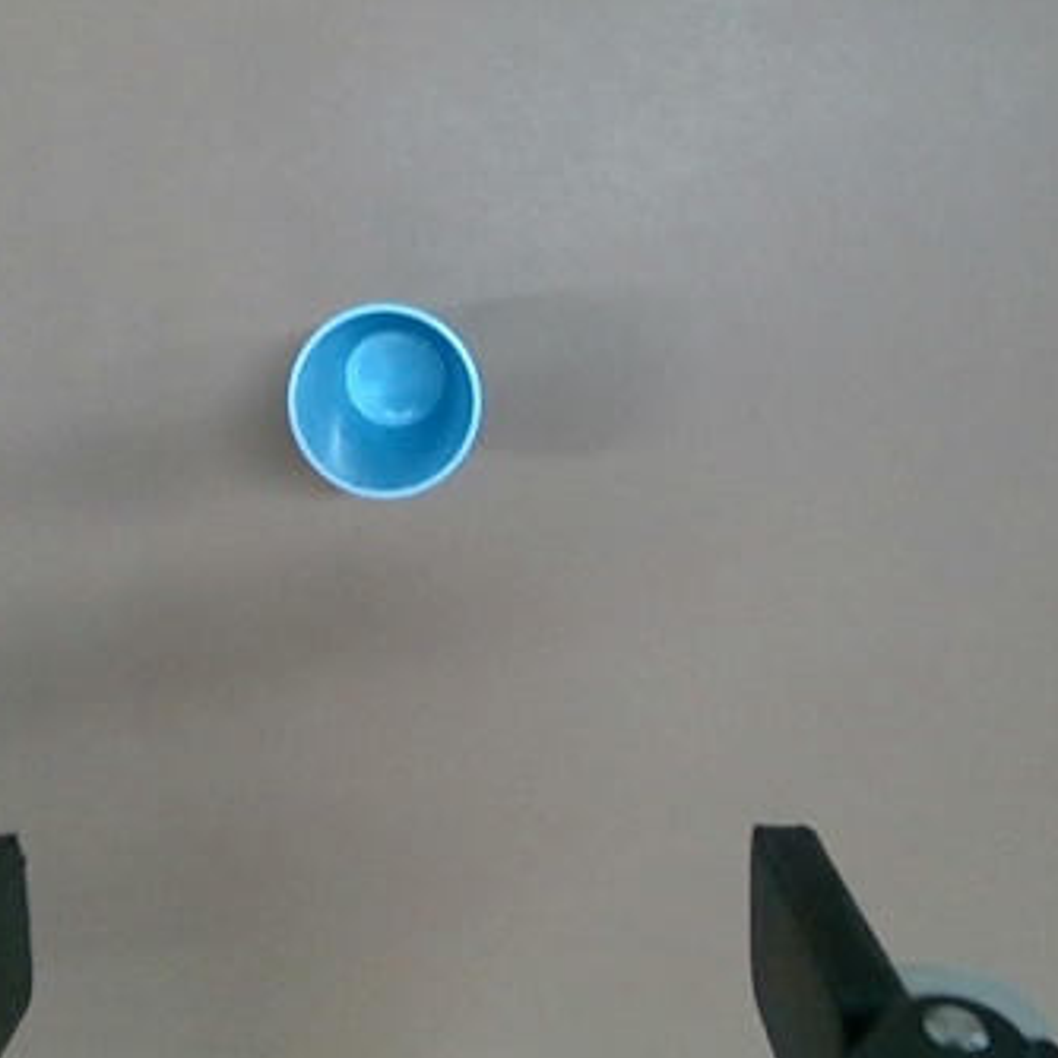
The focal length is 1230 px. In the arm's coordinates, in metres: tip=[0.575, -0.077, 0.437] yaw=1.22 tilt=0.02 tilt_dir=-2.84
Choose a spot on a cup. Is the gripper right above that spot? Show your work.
Cup: pixel (391, 403)
Going straight down, the gripper lands at: (446, 444)
Offset right in the picture: about -0.027 m
Offset up in the picture: about 0.016 m
Picture right, in the arm's axes = (cos(yaw), sin(yaw)) = (cos(1.22), sin(1.22)) = (0.344, 0.939)
Picture up, in the arm's axes = (-sin(yaw), cos(yaw)) = (-0.939, 0.344)
Move = offset right * picture right + offset up * picture up = -0.027 * (0.344, 0.939) + 0.016 * (-0.939, 0.344) = (-0.024, -0.020) m
New position = tip + move = (0.575, -0.077) + (-0.024, -0.020) = (0.551, -0.097) m
Distance to move = sqrt((-0.024)^2 + (-0.020)^2) = 0.031 m
Lined up (within 0.02 m)? 0.031 >= 0.02, so no
